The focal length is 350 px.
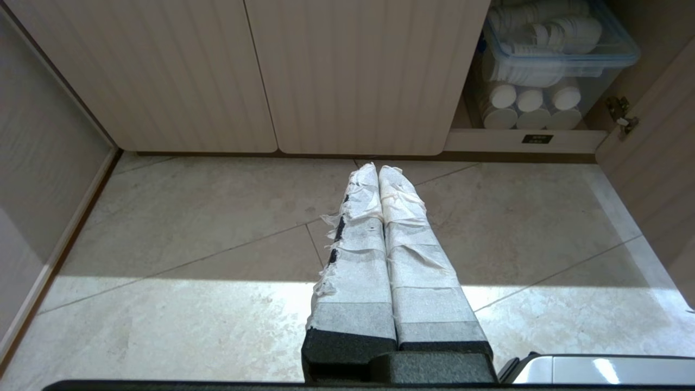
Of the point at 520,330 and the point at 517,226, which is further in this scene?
the point at 517,226

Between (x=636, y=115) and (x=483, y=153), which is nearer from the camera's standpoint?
(x=636, y=115)

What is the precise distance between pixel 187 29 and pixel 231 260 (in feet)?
1.582

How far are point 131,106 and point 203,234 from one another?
13.30 inches

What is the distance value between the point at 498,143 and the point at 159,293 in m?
0.885

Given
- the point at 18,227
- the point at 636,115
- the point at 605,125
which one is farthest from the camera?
the point at 605,125

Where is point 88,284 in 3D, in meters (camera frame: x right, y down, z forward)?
(-0.573, 0.187, 0.772)

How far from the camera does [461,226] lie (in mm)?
864

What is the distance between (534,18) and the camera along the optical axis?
85.5 cm

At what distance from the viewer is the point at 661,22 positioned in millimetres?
722

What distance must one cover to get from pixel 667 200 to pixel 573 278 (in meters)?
0.242

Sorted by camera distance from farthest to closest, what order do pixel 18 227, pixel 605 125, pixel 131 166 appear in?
1. pixel 131 166
2. pixel 605 125
3. pixel 18 227

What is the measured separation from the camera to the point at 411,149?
0.912 m

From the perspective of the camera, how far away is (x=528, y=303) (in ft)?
2.461

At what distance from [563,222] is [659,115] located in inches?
11.59

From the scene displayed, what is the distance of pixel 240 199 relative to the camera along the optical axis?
0.910 m

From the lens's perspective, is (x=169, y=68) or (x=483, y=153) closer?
(x=169, y=68)

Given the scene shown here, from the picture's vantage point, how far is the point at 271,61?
701 millimetres

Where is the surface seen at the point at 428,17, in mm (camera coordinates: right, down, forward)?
(142, -324, 623)

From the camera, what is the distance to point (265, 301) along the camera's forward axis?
2.472 feet

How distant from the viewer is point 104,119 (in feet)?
2.762

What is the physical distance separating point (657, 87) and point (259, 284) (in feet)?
3.089

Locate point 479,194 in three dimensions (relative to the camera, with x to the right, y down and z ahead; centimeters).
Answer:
(34.1, -1.5, 91.9)
